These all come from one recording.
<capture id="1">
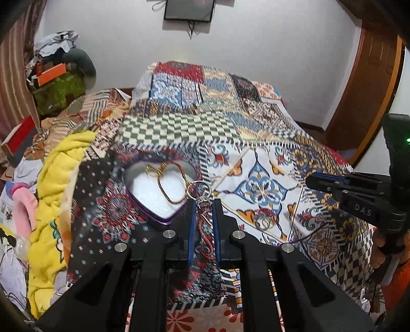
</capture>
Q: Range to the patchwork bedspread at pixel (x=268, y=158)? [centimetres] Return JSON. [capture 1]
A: {"result_cm": 30.0}
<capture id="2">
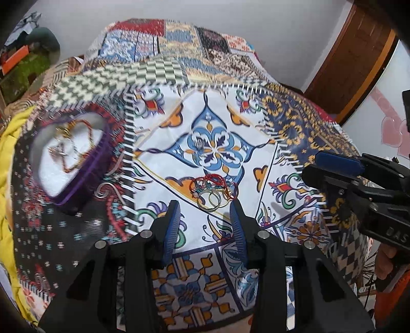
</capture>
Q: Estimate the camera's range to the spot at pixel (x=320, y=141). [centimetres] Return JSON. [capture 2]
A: {"result_cm": 18.4}
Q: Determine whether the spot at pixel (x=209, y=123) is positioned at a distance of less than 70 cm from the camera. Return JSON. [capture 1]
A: {"result": true}
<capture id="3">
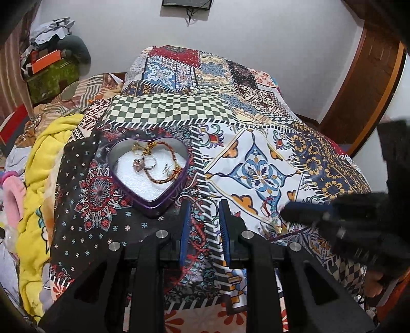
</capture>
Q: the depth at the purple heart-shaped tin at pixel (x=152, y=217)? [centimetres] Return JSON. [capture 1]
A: {"result_cm": 17.0}
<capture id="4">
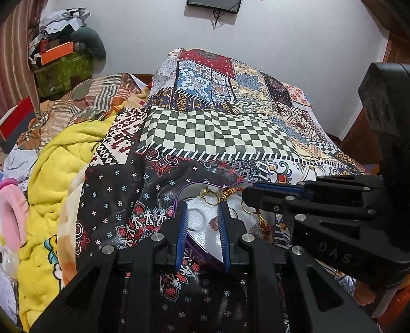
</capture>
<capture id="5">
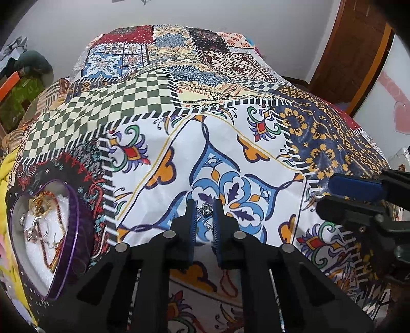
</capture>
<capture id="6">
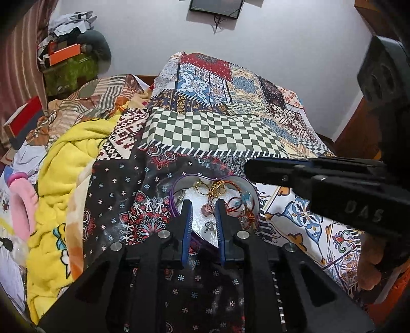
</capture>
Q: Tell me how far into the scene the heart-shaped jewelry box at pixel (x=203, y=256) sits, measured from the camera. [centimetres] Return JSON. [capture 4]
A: {"result_cm": 11.2}
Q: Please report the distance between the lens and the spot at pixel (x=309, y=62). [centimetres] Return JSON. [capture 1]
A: {"result_cm": 121.1}
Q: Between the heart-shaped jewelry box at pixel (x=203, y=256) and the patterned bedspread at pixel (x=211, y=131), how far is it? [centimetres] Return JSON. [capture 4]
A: {"result_cm": 18.7}
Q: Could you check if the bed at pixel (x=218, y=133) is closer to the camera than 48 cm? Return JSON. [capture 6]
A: {"result": true}
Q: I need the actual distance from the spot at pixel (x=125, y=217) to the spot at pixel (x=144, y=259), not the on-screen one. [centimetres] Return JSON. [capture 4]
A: {"result_cm": 11.7}
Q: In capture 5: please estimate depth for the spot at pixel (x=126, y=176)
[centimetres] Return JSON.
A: {"result_cm": 12.8}
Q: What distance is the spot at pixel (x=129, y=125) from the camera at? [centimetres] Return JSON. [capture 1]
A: {"result_cm": 30.7}
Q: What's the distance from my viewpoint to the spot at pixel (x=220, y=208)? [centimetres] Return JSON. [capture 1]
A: {"result_cm": 10.8}
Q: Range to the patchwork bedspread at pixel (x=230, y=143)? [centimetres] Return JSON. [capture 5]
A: {"result_cm": 15.0}
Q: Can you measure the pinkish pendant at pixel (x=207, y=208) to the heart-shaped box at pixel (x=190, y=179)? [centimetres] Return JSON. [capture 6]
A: {"result_cm": 3.9}
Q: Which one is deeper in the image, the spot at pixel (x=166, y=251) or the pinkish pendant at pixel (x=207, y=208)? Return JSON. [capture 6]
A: {"result": "pinkish pendant at pixel (x=207, y=208)"}
